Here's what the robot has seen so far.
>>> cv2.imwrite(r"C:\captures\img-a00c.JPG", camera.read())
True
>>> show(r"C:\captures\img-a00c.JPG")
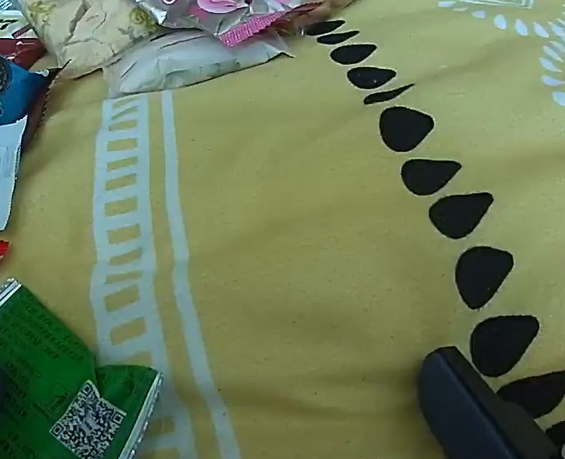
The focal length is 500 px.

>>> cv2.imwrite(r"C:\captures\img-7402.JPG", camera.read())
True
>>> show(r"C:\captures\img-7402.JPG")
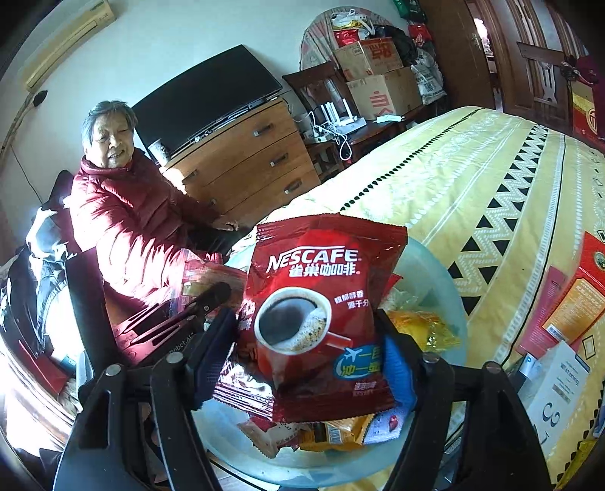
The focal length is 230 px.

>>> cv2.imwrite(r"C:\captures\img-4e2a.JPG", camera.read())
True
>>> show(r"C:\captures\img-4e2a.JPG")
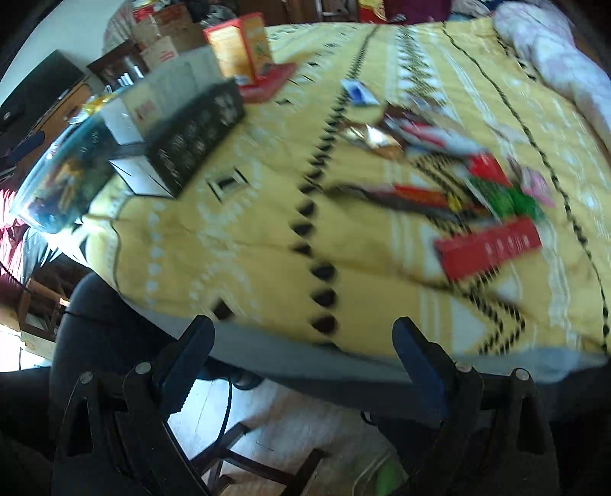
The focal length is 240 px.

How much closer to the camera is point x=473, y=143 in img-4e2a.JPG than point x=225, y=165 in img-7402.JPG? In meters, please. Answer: 0.865 m
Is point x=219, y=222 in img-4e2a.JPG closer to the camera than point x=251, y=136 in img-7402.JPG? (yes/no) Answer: Yes
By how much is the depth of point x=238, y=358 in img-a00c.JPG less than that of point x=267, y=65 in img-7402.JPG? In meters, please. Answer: 1.065 m
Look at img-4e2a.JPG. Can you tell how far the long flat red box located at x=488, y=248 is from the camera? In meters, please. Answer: 0.132 m
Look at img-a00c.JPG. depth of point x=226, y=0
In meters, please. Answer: 0.195 m
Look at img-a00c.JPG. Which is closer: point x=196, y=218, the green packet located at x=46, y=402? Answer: The green packet located at x=46, y=402
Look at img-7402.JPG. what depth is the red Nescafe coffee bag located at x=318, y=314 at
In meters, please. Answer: 0.092 m
